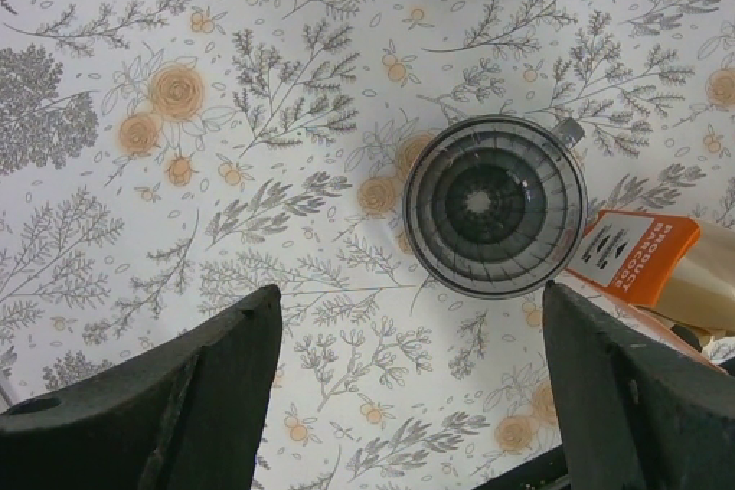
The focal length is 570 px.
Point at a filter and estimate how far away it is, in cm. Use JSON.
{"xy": [493, 195], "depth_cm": 38.6}
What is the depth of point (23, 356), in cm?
41.4
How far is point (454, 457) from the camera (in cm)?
41.9
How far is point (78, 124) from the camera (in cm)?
40.1
